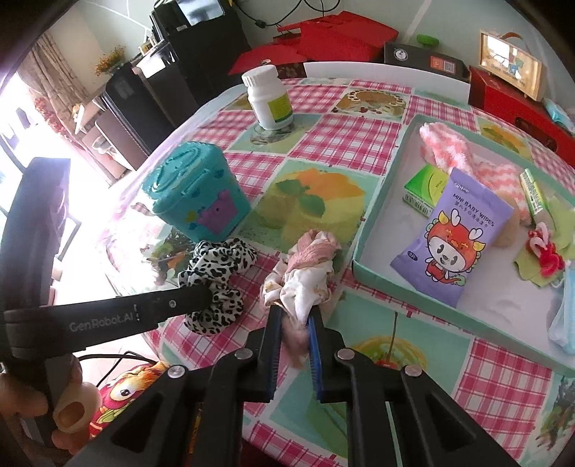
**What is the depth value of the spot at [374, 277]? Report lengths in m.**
Roughly 0.137 meters from the viewpoint.

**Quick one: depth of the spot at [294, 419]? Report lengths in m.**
It's about 0.122 meters away.

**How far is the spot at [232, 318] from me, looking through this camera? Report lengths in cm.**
Looks like 16.2 centimeters.

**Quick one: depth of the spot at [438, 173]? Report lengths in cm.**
I'd say 15.9 centimeters.

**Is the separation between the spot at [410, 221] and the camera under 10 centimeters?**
no

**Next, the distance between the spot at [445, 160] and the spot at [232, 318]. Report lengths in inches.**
The distance is about 9.2 inches.

